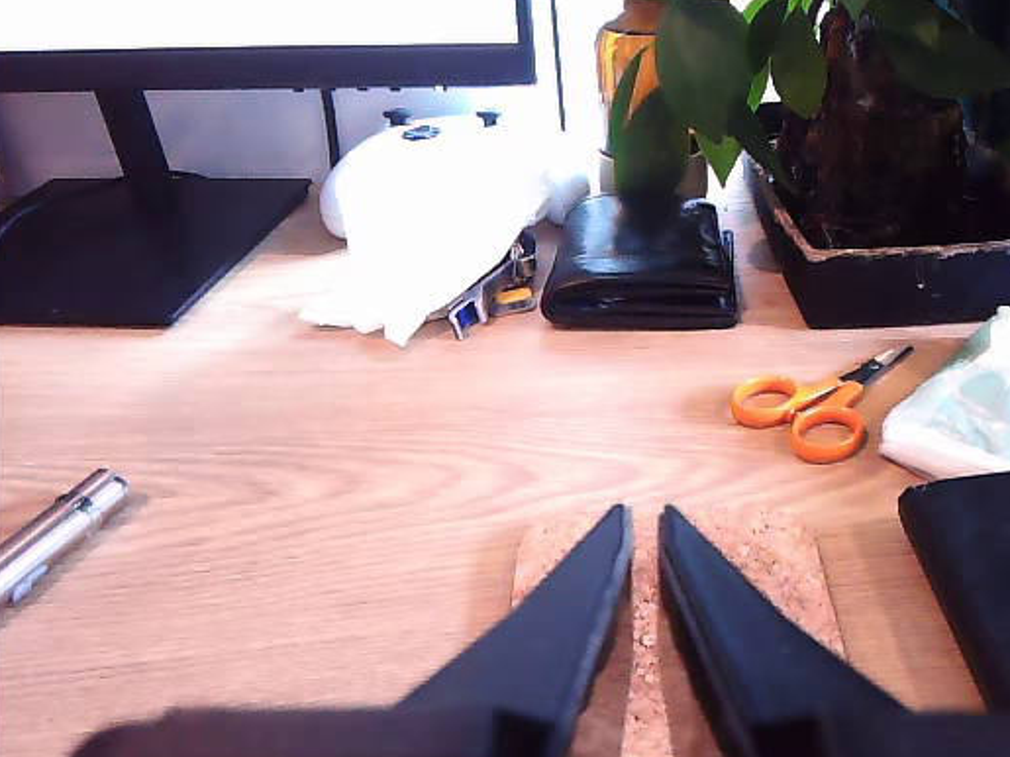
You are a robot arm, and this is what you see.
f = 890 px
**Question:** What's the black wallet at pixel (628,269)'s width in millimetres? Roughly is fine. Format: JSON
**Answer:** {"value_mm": 87}

